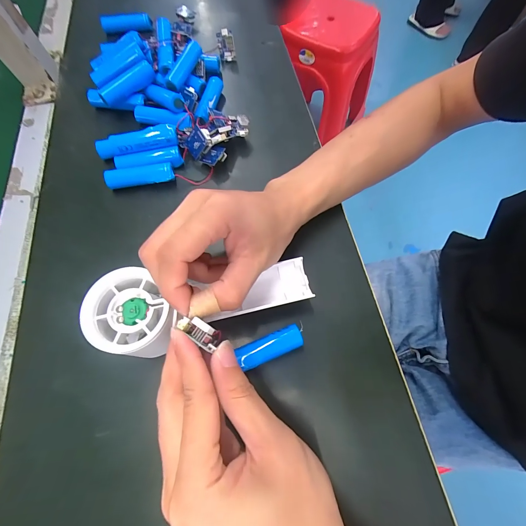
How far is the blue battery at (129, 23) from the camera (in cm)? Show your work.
Opposite edges: (101, 25), (152, 21)
Actual size ≈ 7.2 cm
Size in pixels = √((152 - 101)² + (25 - 21)²) = 51 px
Focal length ≈ 270 px
Depth = focal length × actual size / size in pixels = 270 × 7.2 / 51 = 38.1 cm
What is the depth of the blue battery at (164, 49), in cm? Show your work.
Opposite edges: (162, 17), (165, 74)
Actual size ≈ 6.7 cm
Size in pixels = √((165 - 162)² + (74 - 17)²) = 57 px
Depth = focal length × actual size / size in pixels = 270 × 6.7 / 57 = 31.7 cm
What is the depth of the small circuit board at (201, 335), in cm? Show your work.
Opposite edges: (178, 320), (217, 346)
Actual size ≈ 2.9 cm
Size in pixels = √((217 - 178)² + (346 - 320)²) = 47 px
Depth = focal length × actual size / size in pixels = 270 × 2.9 / 47 = 16.7 cm
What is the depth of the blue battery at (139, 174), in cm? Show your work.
Opposite edges: (104, 180), (173, 170)
Actual size ≈ 7.2 cm
Size in pixels = √((173 - 104)² + (180 - 170)²) = 70 px
Depth = focal length × actual size / size in pixels = 270 × 7.2 / 70 = 27.8 cm
